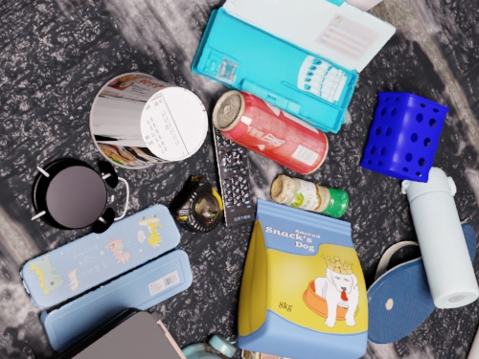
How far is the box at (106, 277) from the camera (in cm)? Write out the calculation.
Opposite edges: (30, 299), (180, 233)
True size ≈ 20.6 cm
Size in pixels = √((180 − 30)² + (299 − 233)²) = 164 px
Focal length ≈ 880 px
Distance = focal length × true size / size in pixels = 880 × 20.6 / 164 = 110.5 cm
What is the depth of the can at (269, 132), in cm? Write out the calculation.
Opposite edges: (215, 104), (325, 159)
True size ≈ 16.3 cm
Size in pixels = √((325 − 215)² + (159 − 104)²) = 123 px
Distance = focal length × true size / size in pixels = 880 × 16.3 / 123 = 116.6 cm
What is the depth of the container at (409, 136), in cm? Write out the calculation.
Opposite edges: (415, 94), (392, 177)
True size ≈ 12.5 cm
Size in pixels = √((415 − 392)² + (177 − 94)²) = 86 px
Distance = focal length × true size / size in pixels = 880 × 12.5 / 86 = 127.9 cm
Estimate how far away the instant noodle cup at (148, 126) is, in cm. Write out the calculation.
Opposite edges: (89, 121), (209, 121)
True size ≈ 14.5 cm
Size in pixels = 209 − 89 = 120 px
Distance = focal length × true size / size in pixels = 880 × 14.5 / 120 = 106.3 cm
